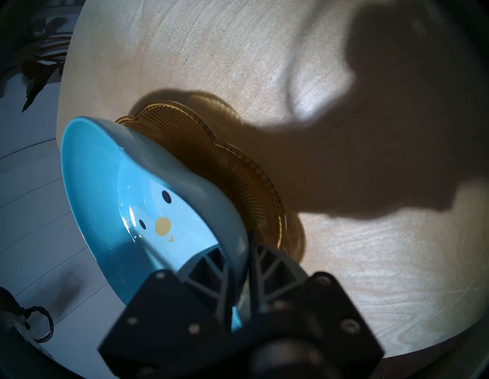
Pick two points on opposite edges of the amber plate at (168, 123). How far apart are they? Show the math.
Actual size ≈ 14.8 cm
Opposite edges: (143, 106), (283, 224)
Apparent size = √((283 - 143)² + (224 - 106)²) = 183 px
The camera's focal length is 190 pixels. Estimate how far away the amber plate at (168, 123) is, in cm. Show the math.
Depth = focal length · actual size / apparent size = 190 · 14.8 / 183 = 15.4 cm
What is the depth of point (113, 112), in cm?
20.1
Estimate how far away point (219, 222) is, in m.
0.095
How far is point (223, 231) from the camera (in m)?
0.094
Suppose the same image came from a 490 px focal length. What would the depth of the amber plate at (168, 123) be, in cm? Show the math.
Depth = focal length · actual size / apparent size = 490 · 14.8 / 183 = 39.6 cm
